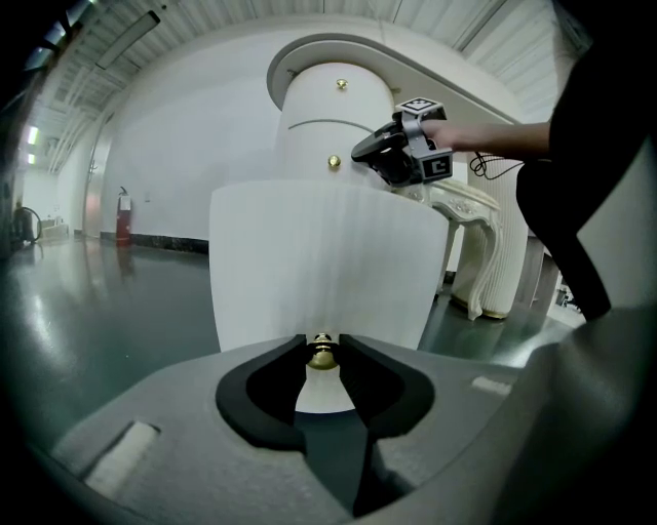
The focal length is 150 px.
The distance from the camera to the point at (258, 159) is 75.4 cm.
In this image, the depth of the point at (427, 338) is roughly 33.7 cm.
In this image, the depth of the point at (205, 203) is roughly 78.9 cm.
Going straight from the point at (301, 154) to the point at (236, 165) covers 72.3 cm.
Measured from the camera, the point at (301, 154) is 30.7 cm away.
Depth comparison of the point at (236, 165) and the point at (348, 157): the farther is the point at (236, 165).
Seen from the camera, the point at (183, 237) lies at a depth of 81.9 cm.
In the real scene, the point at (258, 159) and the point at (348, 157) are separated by 72.2 cm, point to point.
